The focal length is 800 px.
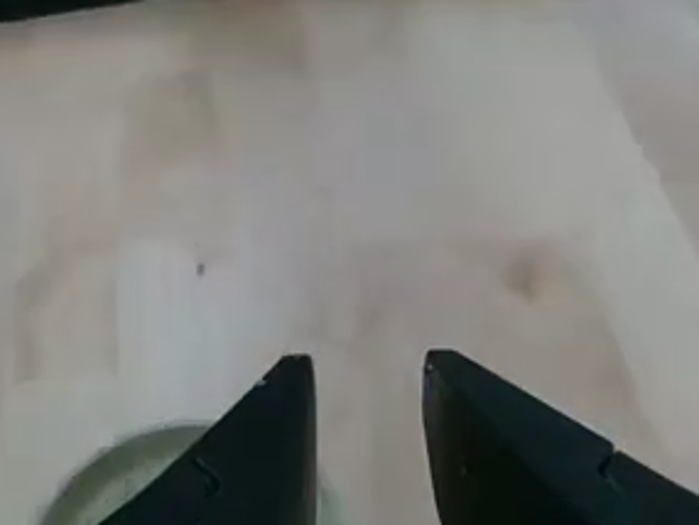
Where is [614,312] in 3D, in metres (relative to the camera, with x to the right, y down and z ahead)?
(0.100, 0.019, 0.313)

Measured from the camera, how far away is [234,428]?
0.265 feet

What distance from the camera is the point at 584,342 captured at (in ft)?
1.00

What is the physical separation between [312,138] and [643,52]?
0.555 ft

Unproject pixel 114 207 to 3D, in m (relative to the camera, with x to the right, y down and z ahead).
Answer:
(-0.106, -0.025, 0.350)

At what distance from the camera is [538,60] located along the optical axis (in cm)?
39.6

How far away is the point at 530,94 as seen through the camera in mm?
382

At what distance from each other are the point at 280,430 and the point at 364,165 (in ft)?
0.94

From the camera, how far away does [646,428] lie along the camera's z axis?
0.937 ft

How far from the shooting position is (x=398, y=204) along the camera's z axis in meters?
0.35

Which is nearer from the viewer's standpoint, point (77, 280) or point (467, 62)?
point (77, 280)

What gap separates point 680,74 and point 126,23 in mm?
285

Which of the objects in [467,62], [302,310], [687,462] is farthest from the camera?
[467,62]

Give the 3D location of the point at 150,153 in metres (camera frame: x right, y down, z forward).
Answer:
(-0.094, -0.052, 0.368)

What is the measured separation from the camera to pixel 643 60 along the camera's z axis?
1.289ft

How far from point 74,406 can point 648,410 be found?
8.22 inches

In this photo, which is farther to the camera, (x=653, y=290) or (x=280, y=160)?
(x=280, y=160)

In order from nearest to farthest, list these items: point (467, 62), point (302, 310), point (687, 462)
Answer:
point (687, 462) → point (302, 310) → point (467, 62)

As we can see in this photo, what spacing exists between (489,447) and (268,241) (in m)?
0.26

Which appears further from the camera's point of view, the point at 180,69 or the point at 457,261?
the point at 180,69

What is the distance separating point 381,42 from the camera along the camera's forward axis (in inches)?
16.03

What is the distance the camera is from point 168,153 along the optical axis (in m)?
0.37
